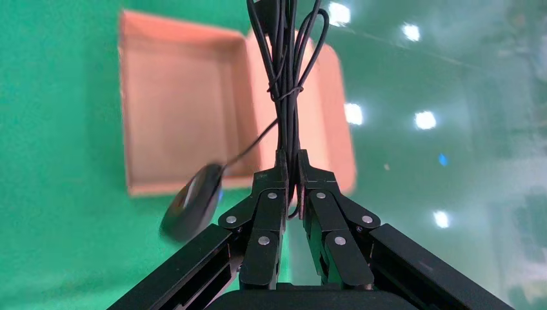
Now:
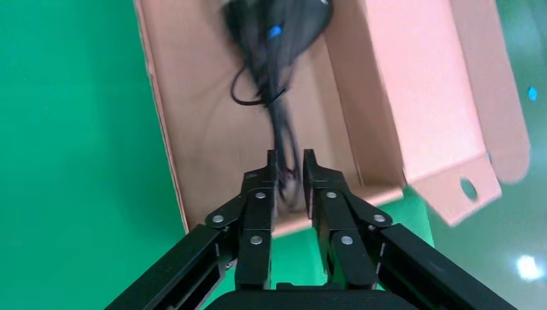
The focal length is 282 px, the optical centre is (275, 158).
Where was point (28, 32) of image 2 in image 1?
[63, 45]
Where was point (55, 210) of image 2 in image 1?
[56, 143]
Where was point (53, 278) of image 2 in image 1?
[47, 179]
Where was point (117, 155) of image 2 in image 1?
[98, 120]
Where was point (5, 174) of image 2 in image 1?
[33, 117]
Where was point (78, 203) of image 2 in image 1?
[70, 142]
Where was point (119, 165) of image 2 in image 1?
[98, 126]
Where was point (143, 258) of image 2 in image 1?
[101, 181]
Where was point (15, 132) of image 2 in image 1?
[43, 96]
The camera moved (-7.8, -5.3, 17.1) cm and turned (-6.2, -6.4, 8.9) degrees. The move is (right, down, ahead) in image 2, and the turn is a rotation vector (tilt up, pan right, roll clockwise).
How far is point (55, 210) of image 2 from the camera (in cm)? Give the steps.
Same point in image 1: (56, 143)
Lens distortion: small
Corrected for the turn = (56, 143) rotated by (6.2, 6.4, -8.9) degrees = (100, 144)
Disparity in y = 144 - 210 = -66 px
Pixels from centre = 144 - 158 = -14 px
Depth = (focal length × move down - pixels from centre × move ahead) / disparity = (282 × (-5.3) - (-14) × 17.1) / (-66) = (-1494.6 - (-239.4)) / (-66) = -1255.2 / (-66) = 19.0 cm
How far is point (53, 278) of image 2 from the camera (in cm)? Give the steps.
Same point in image 1: (47, 179)
Lens distortion: small
Corrected for the turn = (47, 179) rotated by (6.2, 6.4, -8.9) degrees = (99, 178)
Disparity in y = 178 - 278 = -100 px
Pixels from centre = 178 - 158 = 20 px
Depth = (focal length × move down - pixels from centre × move ahead) / disparity = (282 × (-5.3) - 20 × 17.1) / (-100) = (-1494.6 - 342) / (-100) = -1836.6 / (-100) = 18.4 cm
